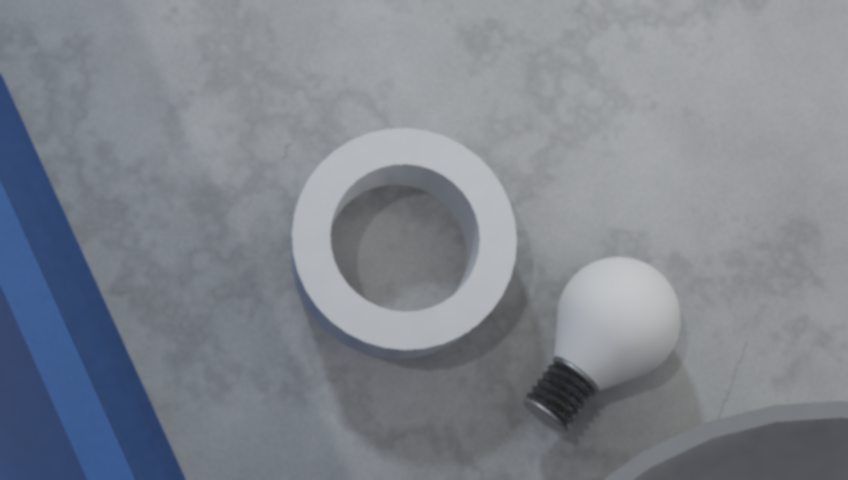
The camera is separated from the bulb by 27 centimetres.
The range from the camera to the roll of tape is 29 centimetres.
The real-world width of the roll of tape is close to 5 centimetres.
